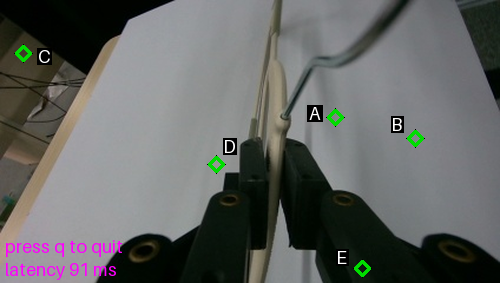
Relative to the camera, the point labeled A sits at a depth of 21.7 cm.
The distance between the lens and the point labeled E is 4.9 cm.
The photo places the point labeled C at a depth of 130.1 cm.
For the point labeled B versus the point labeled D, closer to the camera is the point labeled B.
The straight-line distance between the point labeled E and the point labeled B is 16.9 cm.
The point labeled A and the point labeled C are 169.2 cm apart.
